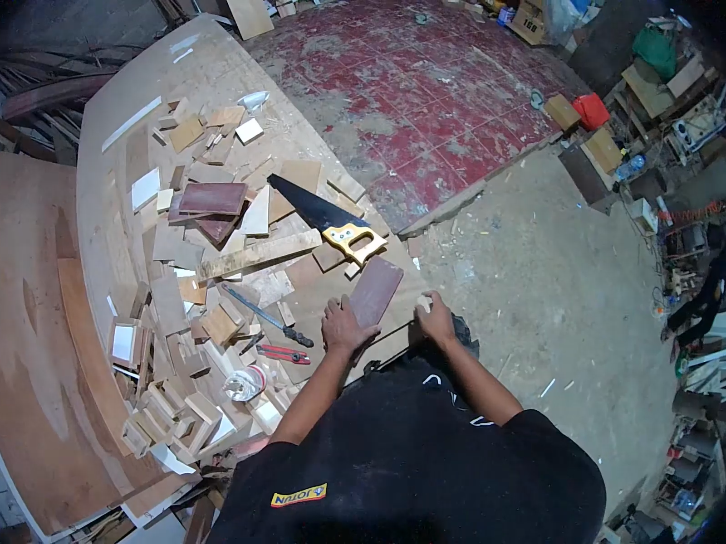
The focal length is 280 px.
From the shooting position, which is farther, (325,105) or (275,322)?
(325,105)

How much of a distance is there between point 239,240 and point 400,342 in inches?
21.47

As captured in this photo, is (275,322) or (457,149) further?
(457,149)

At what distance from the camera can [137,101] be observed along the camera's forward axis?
863mm

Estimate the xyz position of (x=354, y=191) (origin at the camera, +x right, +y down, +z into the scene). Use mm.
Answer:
(-22, -234, 792)

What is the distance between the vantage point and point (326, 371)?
531 millimetres

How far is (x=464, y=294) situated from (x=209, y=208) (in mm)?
1312

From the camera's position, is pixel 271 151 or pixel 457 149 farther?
pixel 457 149

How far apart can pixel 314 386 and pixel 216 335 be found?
0.353 metres

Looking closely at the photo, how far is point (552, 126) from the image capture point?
153.9cm

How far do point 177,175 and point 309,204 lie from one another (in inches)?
20.89

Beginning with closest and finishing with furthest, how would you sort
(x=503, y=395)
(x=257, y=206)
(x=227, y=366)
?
(x=503, y=395) → (x=227, y=366) → (x=257, y=206)

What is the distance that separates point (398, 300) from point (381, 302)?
5.5 centimetres

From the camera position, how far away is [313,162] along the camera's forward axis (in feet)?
2.702

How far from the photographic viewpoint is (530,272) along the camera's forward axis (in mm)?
1538

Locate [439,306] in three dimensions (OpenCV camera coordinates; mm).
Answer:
(178, 79, 629)

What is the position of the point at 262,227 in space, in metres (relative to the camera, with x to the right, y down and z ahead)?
(-0.291, -0.131, 0.767)

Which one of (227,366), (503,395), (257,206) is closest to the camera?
(503,395)

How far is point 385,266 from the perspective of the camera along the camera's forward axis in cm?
72.7

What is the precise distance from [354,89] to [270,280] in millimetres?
1482

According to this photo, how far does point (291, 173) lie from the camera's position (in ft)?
2.666

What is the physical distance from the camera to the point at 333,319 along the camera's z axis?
659mm

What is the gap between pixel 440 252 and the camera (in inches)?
59.36
